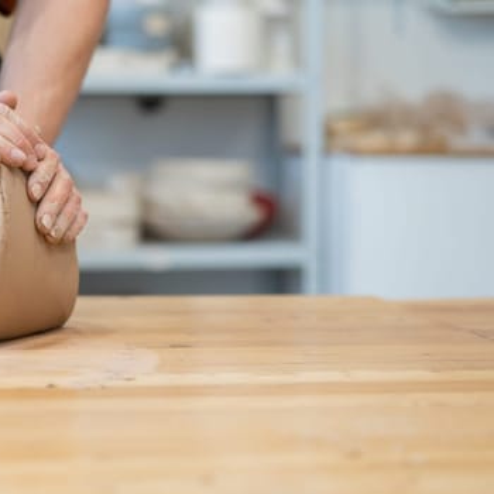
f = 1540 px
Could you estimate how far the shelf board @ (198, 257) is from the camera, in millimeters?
3110mm
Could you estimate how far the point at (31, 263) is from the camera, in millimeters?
1636mm
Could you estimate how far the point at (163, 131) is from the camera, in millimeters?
3496mm
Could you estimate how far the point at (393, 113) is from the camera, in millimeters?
3230mm
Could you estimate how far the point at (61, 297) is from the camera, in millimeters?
1680mm
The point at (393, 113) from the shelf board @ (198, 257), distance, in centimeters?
53.1cm
